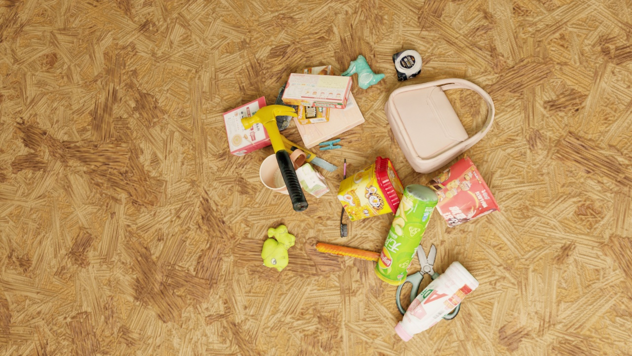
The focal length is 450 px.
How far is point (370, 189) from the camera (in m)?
0.951
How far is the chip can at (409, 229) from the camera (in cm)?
94.9
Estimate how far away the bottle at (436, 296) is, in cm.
94.9
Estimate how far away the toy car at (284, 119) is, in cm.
114.0
